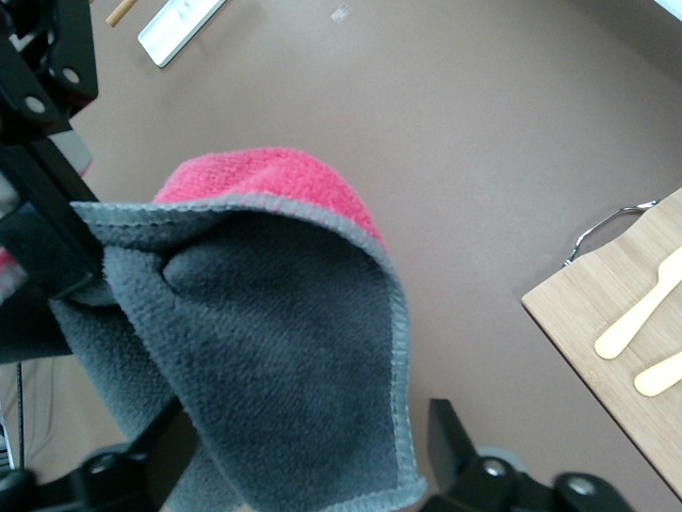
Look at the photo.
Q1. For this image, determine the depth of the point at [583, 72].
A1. About 497 mm

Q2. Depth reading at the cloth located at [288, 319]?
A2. About 137 mm

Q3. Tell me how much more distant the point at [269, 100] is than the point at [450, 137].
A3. About 122 mm

